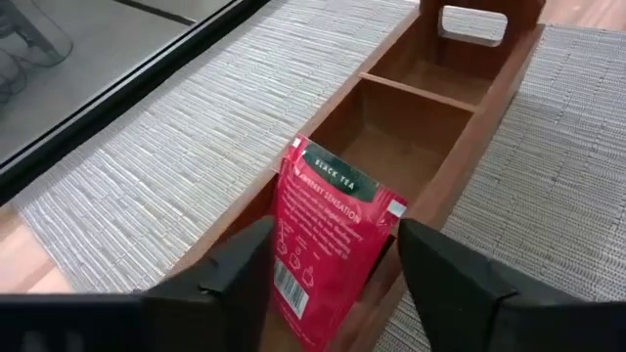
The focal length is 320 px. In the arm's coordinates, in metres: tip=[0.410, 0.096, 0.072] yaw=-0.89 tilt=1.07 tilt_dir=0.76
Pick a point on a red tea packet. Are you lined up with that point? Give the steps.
Red tea packet: pixel (328, 255)
Going straight down, the gripper lands at: (345, 241)
Error right in the image ≈ -0.007 m
Error up in the image ≈ -0.002 m
Image right, in the arm's axes = (cos(yaw), sin(yaw)) = (cos(-0.89), sin(-0.89)) = (0.629, -0.777)
Image up, in the arm's axes = (-sin(yaw), cos(yaw)) = (0.777, 0.629)
Move = error right × image right + error up × image up = -0.007 × (0.629, -0.777) + (-0.002) × (0.777, 0.629) = (-0.006, 0.004) m
New position = tip + move = (0.410, 0.096) + (-0.006, 0.004) = (0.404, 0.100) m
Distance to move = √((-0.006)² + 0.004²) = 0.007 m
Lined up (within 0.02 m)? 0.007 < 0.02, so yes
